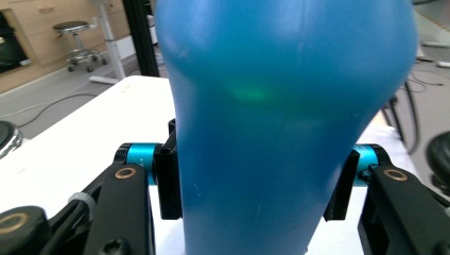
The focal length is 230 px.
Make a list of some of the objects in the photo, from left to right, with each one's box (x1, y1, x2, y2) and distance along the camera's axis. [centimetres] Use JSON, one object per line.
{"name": "black round stool", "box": [0, 121, 23, 159], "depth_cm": 76.1}
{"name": "wooden cabinet", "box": [10, 0, 129, 65], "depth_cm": 206.2}
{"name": "black round stool", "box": [53, 21, 107, 72], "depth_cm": 240.1}
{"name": "white metal stand", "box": [89, 0, 125, 84], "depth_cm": 189.4}

